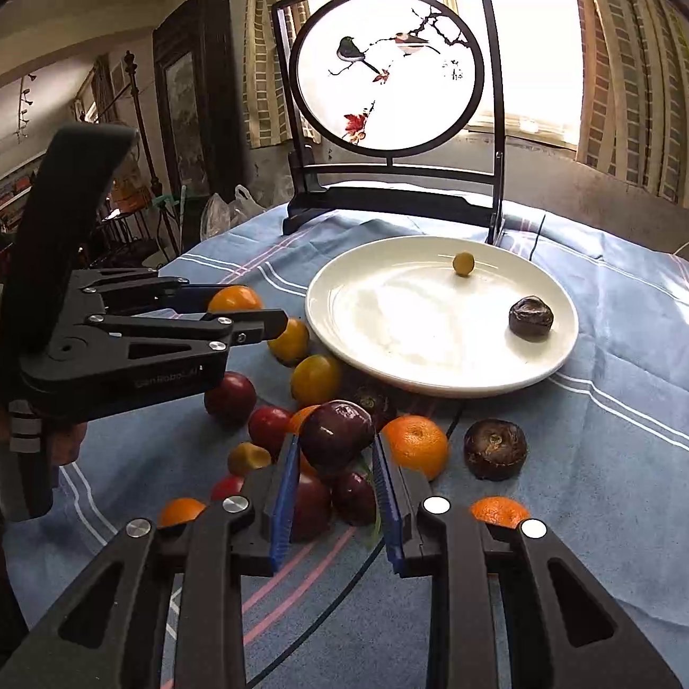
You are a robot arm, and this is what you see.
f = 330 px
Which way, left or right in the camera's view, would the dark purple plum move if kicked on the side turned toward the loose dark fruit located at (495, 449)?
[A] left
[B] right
A
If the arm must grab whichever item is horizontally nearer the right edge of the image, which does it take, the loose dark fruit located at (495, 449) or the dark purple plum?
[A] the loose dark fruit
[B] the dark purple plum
A
